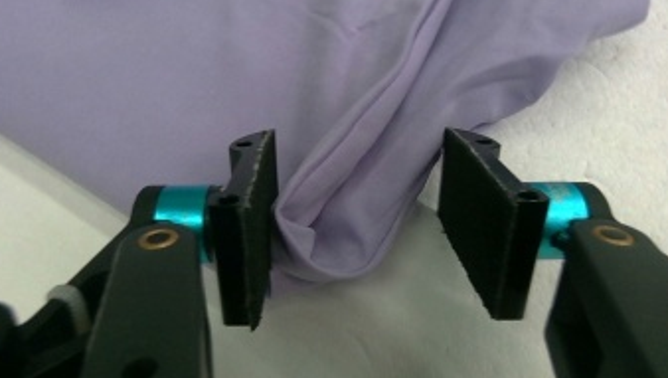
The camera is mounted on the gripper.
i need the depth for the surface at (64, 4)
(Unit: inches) Around 5.1 inches
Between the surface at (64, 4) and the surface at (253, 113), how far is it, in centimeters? Around 7.7 centimeters
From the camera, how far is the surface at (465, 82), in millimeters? Around 99 millimeters
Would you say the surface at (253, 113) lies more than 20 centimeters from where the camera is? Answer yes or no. No
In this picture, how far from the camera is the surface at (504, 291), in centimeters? Around 7.3 centimeters
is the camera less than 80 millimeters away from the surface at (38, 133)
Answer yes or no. No
